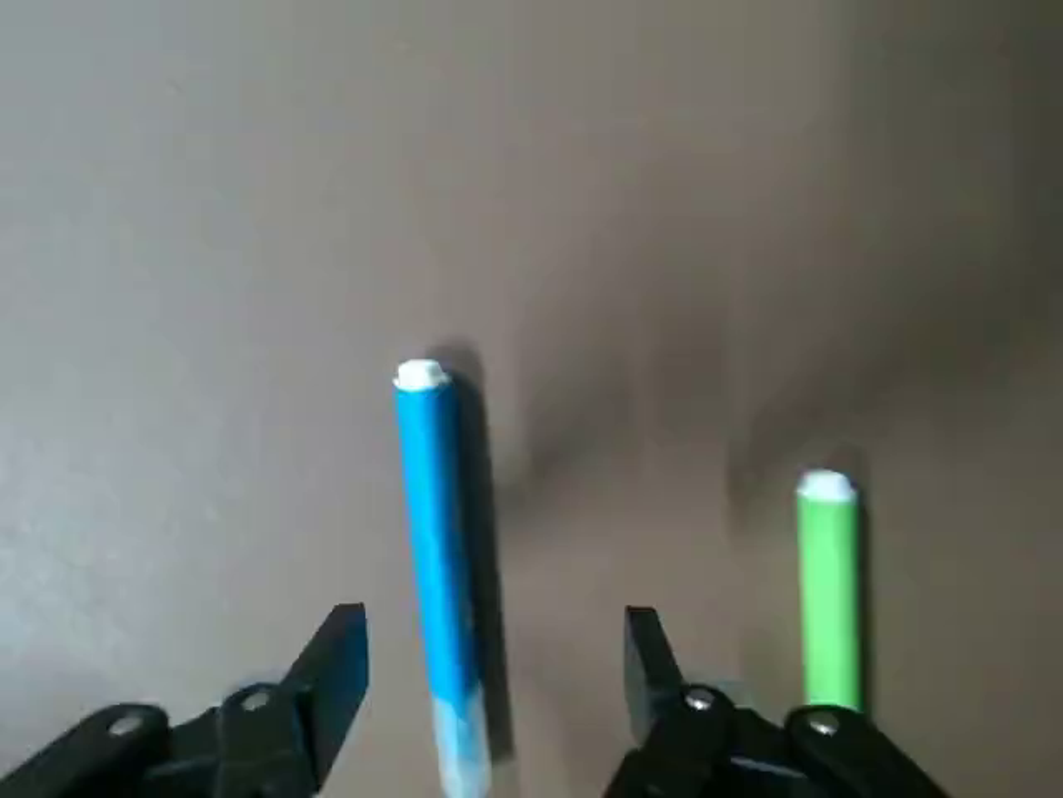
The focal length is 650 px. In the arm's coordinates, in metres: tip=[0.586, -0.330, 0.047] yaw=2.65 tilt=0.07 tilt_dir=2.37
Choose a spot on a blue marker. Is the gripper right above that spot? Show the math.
Blue marker: at (435, 531)
Where the gripper would land: (497, 567)
Offset right in the image ≈ -0.017 m
Offset up in the image ≈ 0.016 m
Image right, in the arm's axes = (cos(yaw), sin(yaw)) = (cos(2.65), sin(2.65)) = (-0.882, 0.472)
Image up, in the arm's axes = (-sin(yaw), cos(yaw)) = (-0.472, -0.882)
Move = offset right · image right + offset up · image up = -0.017 · (-0.882, 0.472) + 0.016 · (-0.472, -0.882) = (0.007, -0.022) m
Goal = tip + move = (0.586, -0.330) + (0.007, -0.022) = (0.593, -0.352) m
Distance to move = √(0.007² + (-0.022)²) = 0.023 m
Lined up (within 0.02 m)? 0.023 ≥ 0.02, so no
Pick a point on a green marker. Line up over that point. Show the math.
Green marker: at (829, 599)
Where the gripper would land: (497, 567)
Offset right in the image ≈ 0.099 m
Offset up in the image ≈ -0.009 m
Image right, in the arm's axes = (cos(yaw), sin(yaw)) = (cos(2.65), sin(2.65)) = (-0.882, 0.472)
Image up, in the arm's axes = (-sin(yaw), cos(yaw)) = (-0.472, -0.882)
Move = offset right · image right + offset up · image up = 0.099 · (-0.882, 0.472) + (-0.009) · (-0.472, -0.882) = (-0.083, 0.055) m
Goal = tip + move = (0.586, -0.330) + (-0.083, 0.055) = (0.503, -0.275) m
Distance to move = √((-0.083)² + 0.055²) = 0.100 m
Lined up before moving (within 0.02 m)? 0.100 ≥ 0.02, so no
